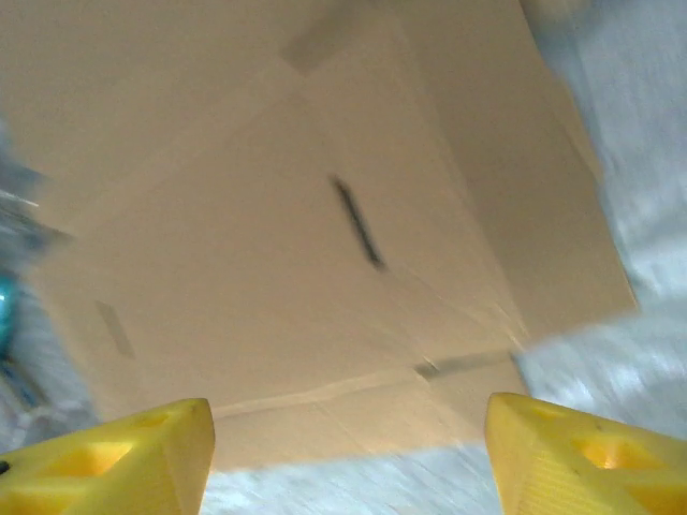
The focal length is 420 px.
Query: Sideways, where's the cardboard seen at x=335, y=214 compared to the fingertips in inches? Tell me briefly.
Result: Around 0.2in to the left.
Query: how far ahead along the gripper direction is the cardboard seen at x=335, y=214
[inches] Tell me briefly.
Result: Something like 4.4in.
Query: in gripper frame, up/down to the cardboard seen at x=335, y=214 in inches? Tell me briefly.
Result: 0.3in up relative to the gripper axis.
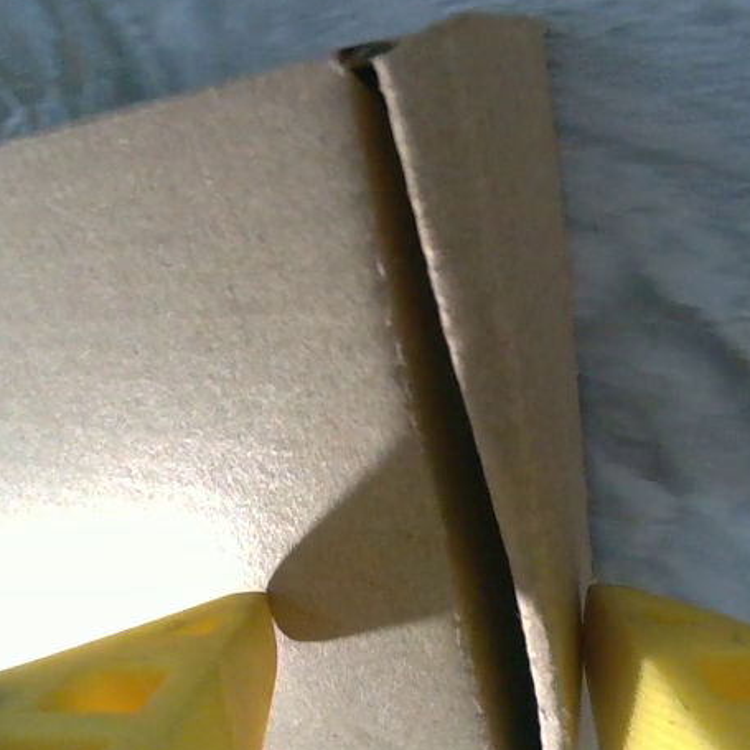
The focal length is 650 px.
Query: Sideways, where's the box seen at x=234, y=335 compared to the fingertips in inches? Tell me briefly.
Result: Around 0.9in to the left.
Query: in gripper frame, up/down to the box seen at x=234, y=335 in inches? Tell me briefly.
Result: 1.7in up relative to the gripper axis.
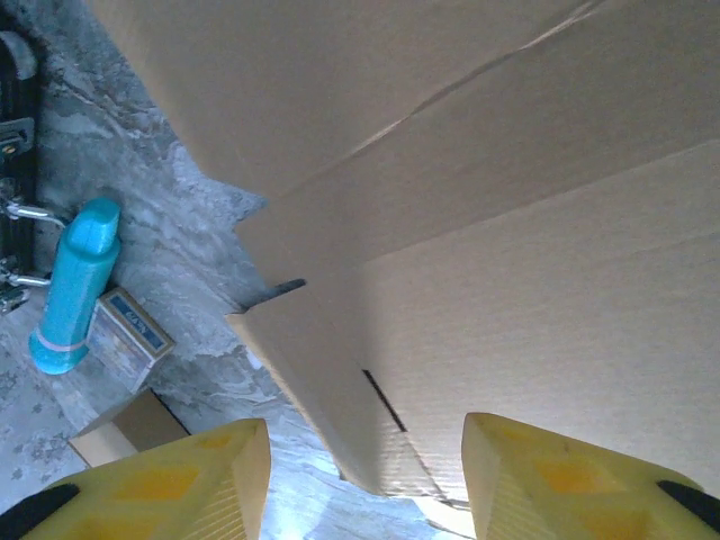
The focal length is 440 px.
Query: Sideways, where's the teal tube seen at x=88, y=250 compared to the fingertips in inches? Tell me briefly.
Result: Around 6.4in to the left.
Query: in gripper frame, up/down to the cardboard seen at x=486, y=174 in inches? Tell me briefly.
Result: 1.6in up relative to the gripper axis.
